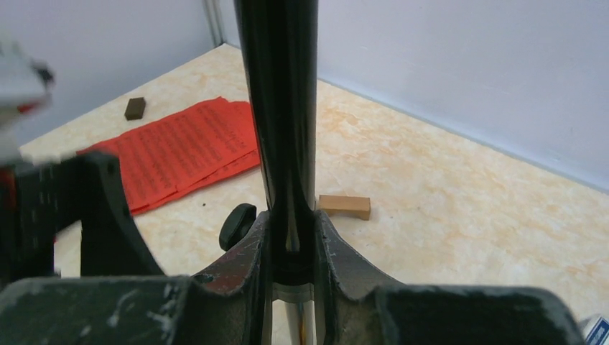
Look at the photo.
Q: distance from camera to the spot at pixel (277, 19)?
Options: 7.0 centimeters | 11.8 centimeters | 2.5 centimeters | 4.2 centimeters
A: 7.0 centimeters
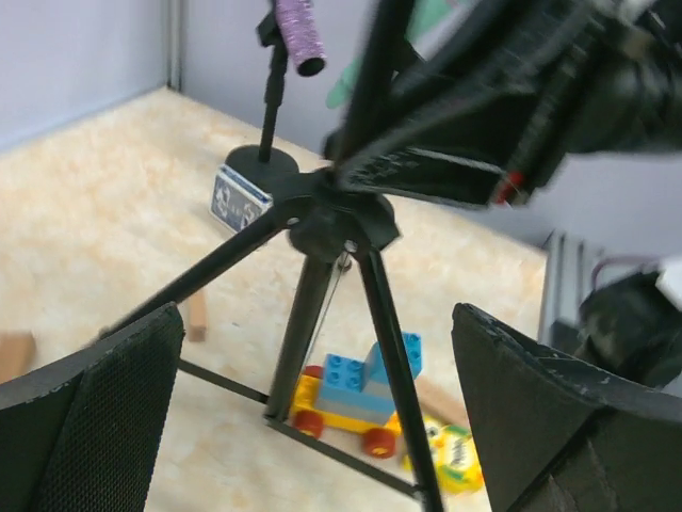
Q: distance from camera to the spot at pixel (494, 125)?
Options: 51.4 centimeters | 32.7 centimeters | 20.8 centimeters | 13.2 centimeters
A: 20.8 centimeters
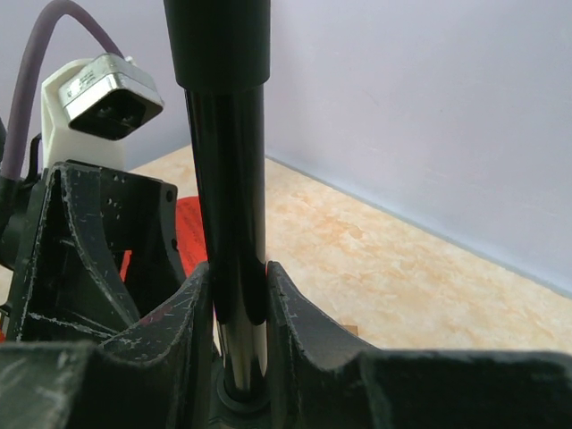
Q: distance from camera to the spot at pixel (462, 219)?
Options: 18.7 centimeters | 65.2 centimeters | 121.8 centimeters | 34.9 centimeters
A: 65.2 centimeters
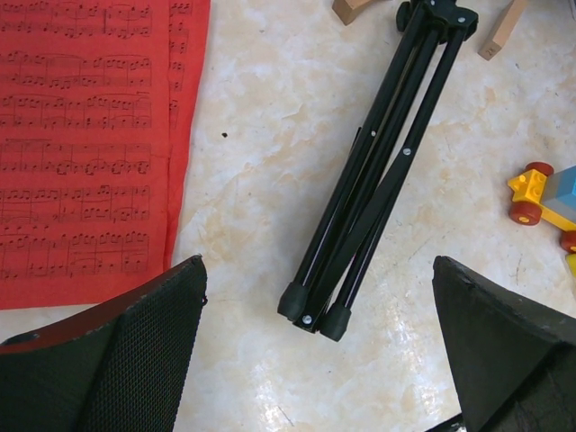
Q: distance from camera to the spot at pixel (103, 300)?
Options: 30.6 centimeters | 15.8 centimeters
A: 30.6 centimeters
